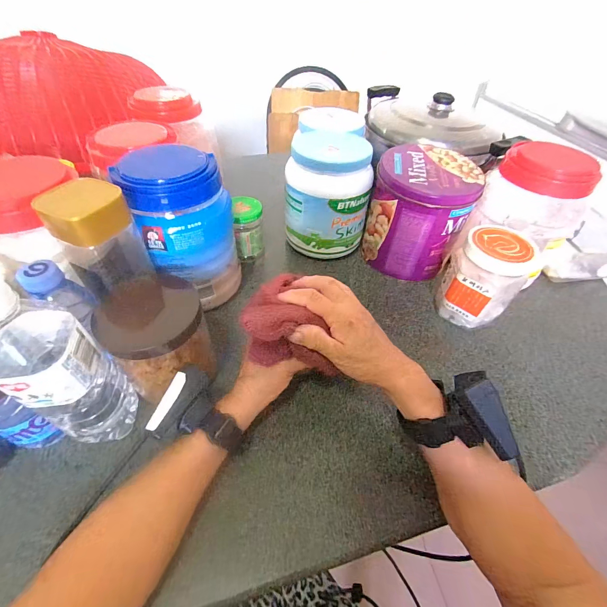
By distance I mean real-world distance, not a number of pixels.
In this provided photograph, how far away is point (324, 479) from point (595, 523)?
1250 millimetres

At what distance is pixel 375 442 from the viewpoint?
0.353 meters

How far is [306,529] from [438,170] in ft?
1.544

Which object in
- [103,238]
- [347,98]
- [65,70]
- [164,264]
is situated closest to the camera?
[103,238]

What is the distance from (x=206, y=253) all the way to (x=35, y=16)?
4.003ft

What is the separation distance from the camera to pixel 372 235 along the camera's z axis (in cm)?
51.8

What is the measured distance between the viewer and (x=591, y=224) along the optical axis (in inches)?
22.12

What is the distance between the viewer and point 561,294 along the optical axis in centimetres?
52.6

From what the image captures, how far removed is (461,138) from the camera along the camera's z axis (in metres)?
0.552

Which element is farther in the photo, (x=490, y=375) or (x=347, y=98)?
(x=347, y=98)

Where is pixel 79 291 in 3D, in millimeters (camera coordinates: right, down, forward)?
(-227, -12, 319)

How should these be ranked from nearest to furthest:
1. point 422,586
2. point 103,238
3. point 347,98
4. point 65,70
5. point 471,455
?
point 471,455, point 103,238, point 65,70, point 422,586, point 347,98

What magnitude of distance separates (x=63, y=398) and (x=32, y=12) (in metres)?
1.350

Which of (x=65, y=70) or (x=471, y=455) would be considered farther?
(x=65, y=70)

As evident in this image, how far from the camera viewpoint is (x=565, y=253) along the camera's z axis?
1.764 feet

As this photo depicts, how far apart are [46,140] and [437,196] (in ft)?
2.472

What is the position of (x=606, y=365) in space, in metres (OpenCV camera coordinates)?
(0.411, 0.084, 0.427)

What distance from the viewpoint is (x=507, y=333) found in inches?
18.33

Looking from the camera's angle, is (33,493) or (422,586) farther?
(422,586)

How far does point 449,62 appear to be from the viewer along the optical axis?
1.269 meters

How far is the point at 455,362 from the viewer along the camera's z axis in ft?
1.394

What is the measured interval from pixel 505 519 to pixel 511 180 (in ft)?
1.369

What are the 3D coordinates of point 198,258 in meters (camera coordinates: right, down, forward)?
(-0.132, -0.057, 0.396)
